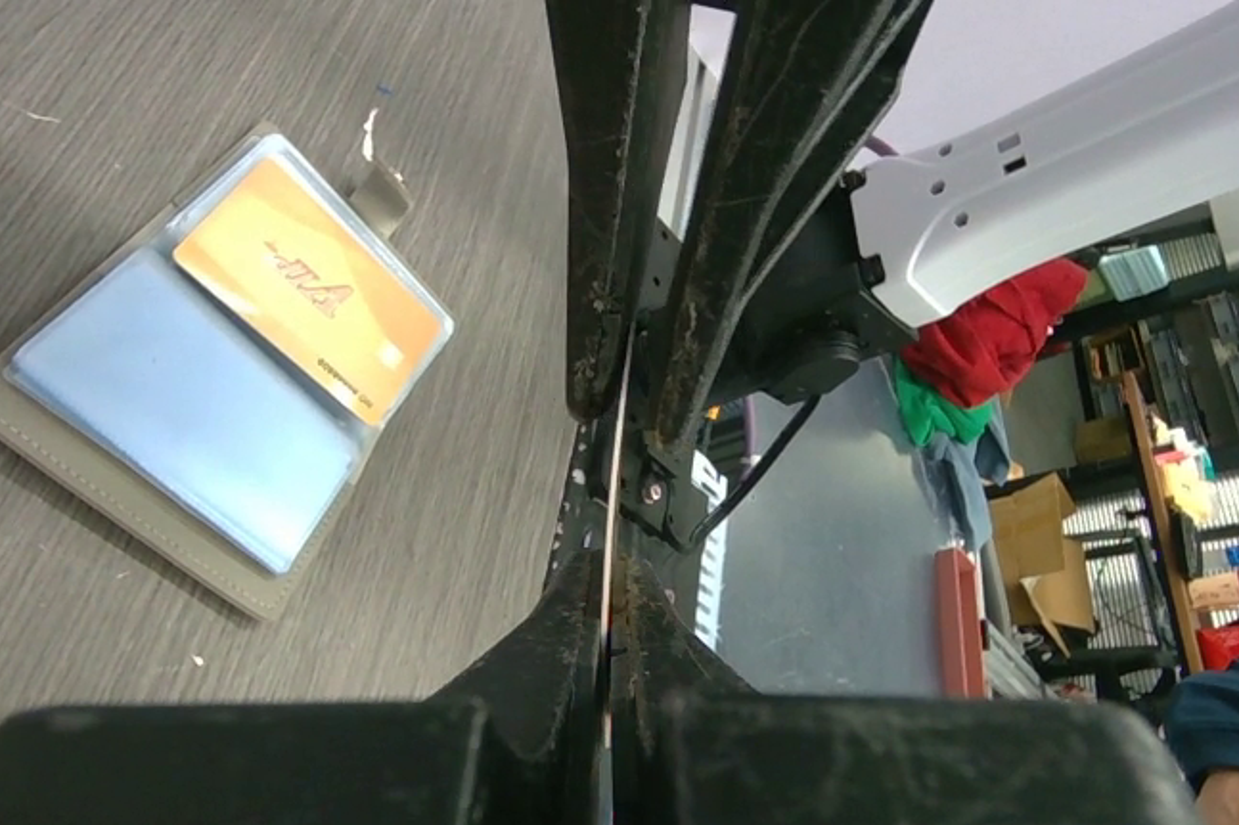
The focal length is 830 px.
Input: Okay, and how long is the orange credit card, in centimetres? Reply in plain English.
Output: close to 8.5 centimetres
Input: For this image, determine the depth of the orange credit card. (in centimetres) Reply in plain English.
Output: About 27.9 centimetres from the camera.
